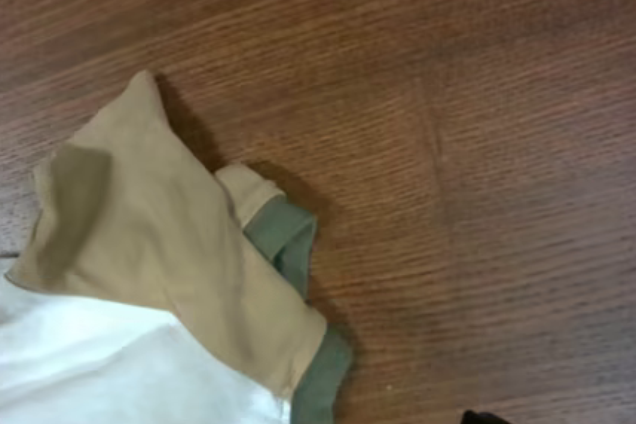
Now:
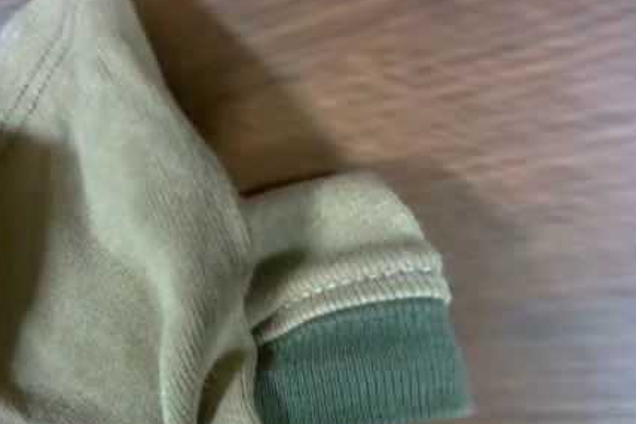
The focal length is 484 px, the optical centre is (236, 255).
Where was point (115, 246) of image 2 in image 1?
[154, 209]
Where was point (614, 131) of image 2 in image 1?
[354, 161]
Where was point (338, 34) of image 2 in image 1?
[252, 123]
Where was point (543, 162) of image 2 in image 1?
[331, 173]
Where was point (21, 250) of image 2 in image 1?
[106, 214]
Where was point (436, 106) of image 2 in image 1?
[290, 150]
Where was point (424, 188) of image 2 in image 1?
[287, 183]
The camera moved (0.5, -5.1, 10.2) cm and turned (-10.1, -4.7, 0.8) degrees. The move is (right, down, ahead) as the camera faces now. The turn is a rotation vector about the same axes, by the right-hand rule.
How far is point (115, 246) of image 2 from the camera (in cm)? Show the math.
Match in image 1: (154, 209)
Lens distortion: small
With the camera's turn undone = (154, 209) rotated by (10.1, 4.7, -0.8) degrees = (191, 122)
Disparity in y = 122 - 246 = -124 px
Pixels from centre = 122 - 255 = -133 px
Depth = (focal length * move down - pixels from centre * move ahead) / disparity = (484 * (-5.1) - (-133) * 10.2) / (-124) = (-2468.4 - (-1356.6)) / (-124) = -1111.8 / (-124) = 9.0 cm
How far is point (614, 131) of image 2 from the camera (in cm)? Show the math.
Match in image 1: (354, 161)
Lens distortion: small
With the camera's turn undone = (354, 161) rotated by (10.1, 4.7, -0.8) degrees = (403, 63)
Disparity in x = 403 - 614 = -211 px
Pixels from centre = 403 - 236 = 167 px
Depth = (focal length * move right - pixels from centre * move ahead) / disparity = (484 * 0.5 - 167 * 10.2) / (-211) = (242 - 1703.4) / (-211) = -1461.4 / (-211) = 6.9 cm
